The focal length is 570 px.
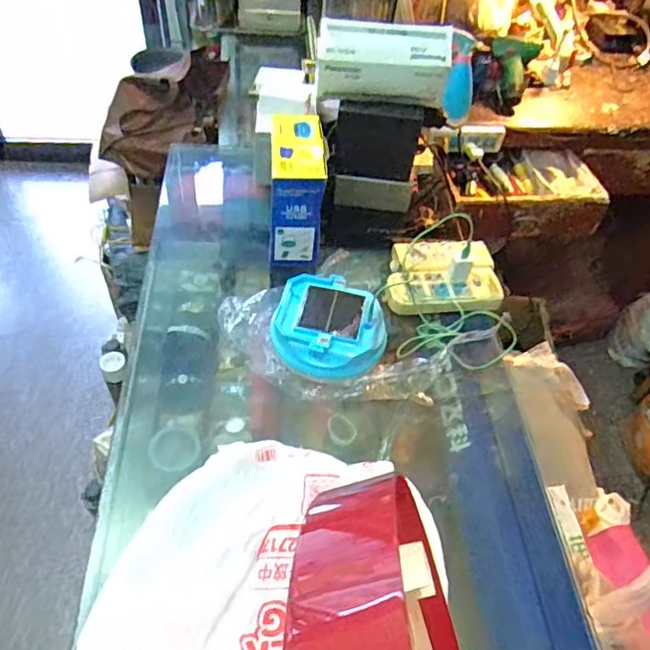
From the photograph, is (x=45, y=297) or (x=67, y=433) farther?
(x=45, y=297)

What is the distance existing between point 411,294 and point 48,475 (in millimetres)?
1194

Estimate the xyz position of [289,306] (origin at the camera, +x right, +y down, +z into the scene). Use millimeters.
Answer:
(-54, -28, 862)

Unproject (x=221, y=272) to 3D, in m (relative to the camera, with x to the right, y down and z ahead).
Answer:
(-0.217, -0.110, 1.192)

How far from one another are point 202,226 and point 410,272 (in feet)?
1.457

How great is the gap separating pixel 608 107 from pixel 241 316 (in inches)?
48.68

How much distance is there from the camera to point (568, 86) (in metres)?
1.572

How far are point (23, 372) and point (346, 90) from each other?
1420 mm

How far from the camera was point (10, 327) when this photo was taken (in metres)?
1.987

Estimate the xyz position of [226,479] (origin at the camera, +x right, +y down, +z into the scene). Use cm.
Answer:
(-12.6, 19.7, 72.6)

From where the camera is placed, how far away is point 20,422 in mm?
1723

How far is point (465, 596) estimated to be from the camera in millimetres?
733

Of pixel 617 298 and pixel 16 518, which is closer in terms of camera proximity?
pixel 16 518

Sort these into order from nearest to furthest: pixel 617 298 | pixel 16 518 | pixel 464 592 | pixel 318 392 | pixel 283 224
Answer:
pixel 464 592
pixel 318 392
pixel 283 224
pixel 16 518
pixel 617 298

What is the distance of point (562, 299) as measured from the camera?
203.1cm

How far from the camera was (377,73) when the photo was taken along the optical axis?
96.2cm

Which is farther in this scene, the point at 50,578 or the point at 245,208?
the point at 50,578

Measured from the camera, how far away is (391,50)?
95.2cm

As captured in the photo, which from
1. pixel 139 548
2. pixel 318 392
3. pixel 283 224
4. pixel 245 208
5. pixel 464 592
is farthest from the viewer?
pixel 245 208

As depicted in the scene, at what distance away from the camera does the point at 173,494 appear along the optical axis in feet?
2.301

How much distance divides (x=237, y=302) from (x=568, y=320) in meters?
1.549

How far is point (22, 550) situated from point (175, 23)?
6.021 feet

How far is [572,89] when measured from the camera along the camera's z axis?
157.5cm
